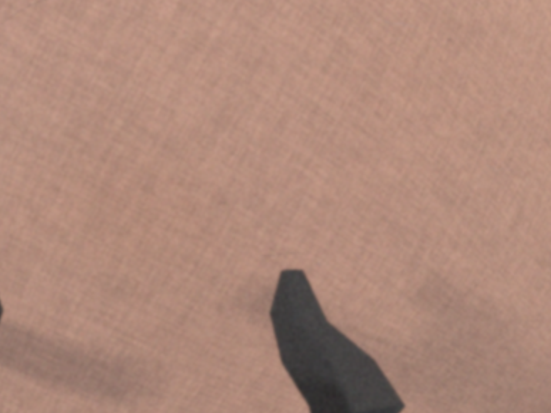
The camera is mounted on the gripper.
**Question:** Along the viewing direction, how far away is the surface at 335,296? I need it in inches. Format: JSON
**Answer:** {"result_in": 8.9}

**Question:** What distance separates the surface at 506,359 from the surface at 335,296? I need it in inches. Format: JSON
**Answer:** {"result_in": 7.7}

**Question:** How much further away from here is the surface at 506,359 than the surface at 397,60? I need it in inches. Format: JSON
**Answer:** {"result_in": 3.7}

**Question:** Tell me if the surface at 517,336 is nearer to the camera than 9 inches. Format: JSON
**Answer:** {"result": false}

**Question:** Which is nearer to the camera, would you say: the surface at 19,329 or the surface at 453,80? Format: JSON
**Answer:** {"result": "surface at 19,329"}

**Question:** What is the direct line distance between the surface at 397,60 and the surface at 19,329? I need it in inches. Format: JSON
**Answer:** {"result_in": 9.5}

